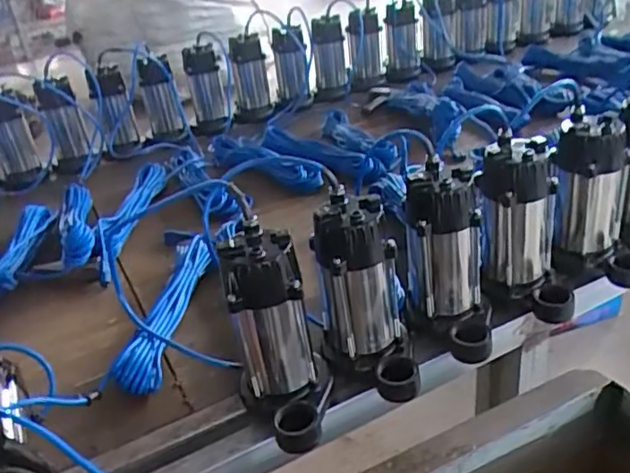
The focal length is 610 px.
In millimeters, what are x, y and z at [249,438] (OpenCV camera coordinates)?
(-83, 254, 772)

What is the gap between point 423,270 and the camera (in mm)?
872

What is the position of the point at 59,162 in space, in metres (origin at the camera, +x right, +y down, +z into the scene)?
(-0.702, -0.203, 1.684)

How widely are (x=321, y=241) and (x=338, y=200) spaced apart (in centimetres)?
6.1

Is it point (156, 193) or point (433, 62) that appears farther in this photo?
point (433, 62)

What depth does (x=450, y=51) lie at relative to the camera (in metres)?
2.04

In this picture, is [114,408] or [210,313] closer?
[114,408]

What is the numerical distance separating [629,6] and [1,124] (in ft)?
7.90

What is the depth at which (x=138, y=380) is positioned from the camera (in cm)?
86.1

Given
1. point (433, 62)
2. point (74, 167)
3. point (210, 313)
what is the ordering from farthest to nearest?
point (433, 62) > point (74, 167) > point (210, 313)

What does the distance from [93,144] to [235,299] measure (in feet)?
3.78

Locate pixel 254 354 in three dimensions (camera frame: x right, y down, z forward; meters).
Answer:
(-0.074, 0.145, 0.755)

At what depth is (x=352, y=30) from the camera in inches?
70.74

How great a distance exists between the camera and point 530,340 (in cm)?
93.6

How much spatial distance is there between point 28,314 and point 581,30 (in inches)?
84.11

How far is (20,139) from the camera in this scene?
61.66 inches

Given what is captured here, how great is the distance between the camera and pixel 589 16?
2.28m

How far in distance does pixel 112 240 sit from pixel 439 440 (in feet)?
2.60

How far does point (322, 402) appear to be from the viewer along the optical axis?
0.78m

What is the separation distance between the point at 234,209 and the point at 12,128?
72.1 cm

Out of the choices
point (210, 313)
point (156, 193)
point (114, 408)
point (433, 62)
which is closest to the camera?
point (114, 408)

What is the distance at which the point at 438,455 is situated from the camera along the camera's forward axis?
2.385ft

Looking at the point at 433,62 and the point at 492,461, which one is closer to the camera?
the point at 492,461
